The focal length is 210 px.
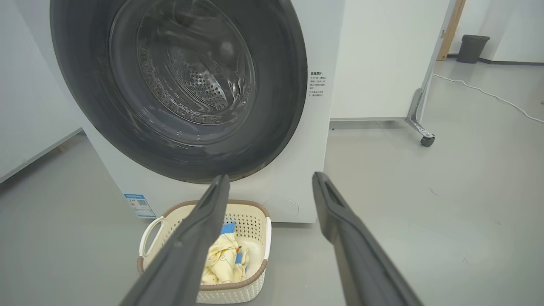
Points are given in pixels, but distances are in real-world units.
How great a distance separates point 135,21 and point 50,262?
72.8cm

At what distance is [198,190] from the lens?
1.911ft

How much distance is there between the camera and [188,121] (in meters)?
0.505

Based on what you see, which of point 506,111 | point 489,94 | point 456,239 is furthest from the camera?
point 489,94

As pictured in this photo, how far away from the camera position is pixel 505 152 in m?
0.931

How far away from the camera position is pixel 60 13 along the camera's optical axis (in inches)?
13.09

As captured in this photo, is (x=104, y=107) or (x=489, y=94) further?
(x=489, y=94)

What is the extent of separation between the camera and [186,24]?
379 mm

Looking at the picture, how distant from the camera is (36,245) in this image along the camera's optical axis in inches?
25.17

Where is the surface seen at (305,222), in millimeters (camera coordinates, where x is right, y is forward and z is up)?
(109, 671, -223)

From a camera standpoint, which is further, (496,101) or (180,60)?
(496,101)

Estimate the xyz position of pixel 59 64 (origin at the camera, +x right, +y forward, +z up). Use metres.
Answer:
(-0.397, 0.381, 0.165)

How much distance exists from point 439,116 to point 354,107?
24.33 inches

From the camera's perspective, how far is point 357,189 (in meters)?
0.790

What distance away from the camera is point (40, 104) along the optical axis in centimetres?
98.4

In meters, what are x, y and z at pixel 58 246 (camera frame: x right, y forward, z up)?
(-0.665, 0.634, -0.298)

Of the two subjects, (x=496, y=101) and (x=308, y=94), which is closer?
(x=308, y=94)

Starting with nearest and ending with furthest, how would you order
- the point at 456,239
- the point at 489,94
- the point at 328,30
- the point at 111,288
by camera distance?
the point at 328,30, the point at 111,288, the point at 456,239, the point at 489,94

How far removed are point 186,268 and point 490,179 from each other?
3.749 ft

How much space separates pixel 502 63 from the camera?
2.465 m

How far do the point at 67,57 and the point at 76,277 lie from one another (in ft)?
1.868

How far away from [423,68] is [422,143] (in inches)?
13.98

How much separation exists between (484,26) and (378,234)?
368.3 centimetres
